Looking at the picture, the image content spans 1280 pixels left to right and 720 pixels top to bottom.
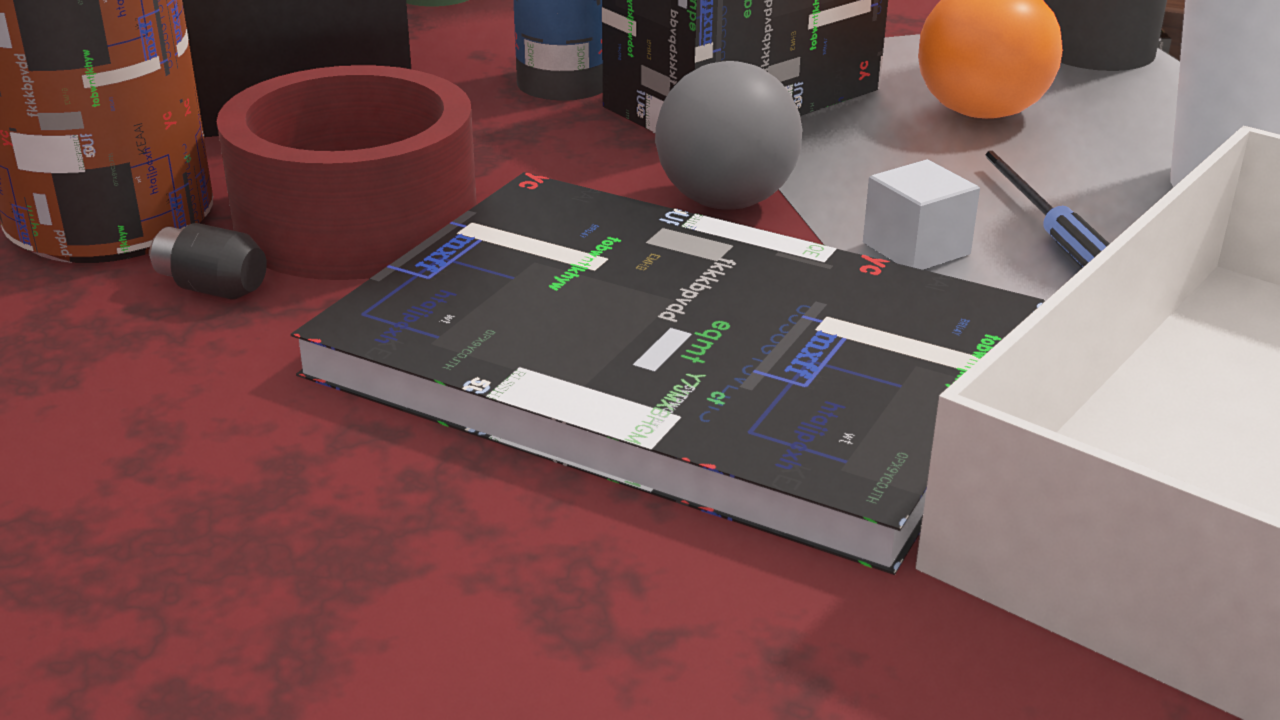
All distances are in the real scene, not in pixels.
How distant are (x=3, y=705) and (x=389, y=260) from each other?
23.5 cm

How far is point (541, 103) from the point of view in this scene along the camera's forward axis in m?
0.711

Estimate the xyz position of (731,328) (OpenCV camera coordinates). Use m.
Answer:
(0.031, -0.011, 0.502)

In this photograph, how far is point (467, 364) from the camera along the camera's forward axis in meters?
0.481

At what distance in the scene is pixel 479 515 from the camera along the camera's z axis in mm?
443

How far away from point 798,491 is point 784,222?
20.5cm

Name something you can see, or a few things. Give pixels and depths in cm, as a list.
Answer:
- book [674, 358]: 48.5 cm

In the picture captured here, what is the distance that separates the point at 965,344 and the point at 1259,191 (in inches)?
5.62

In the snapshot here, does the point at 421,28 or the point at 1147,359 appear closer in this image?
the point at 1147,359

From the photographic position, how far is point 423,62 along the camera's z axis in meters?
0.756

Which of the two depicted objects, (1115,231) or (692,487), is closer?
(692,487)

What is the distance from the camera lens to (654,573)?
421 millimetres

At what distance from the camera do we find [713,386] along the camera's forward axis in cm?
47.1

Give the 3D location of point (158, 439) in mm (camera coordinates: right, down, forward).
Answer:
(-153, 25, 474)

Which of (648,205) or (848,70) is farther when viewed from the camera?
(848,70)

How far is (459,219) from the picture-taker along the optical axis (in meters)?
0.569

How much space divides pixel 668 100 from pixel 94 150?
21.8 cm

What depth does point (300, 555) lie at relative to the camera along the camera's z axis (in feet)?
1.399
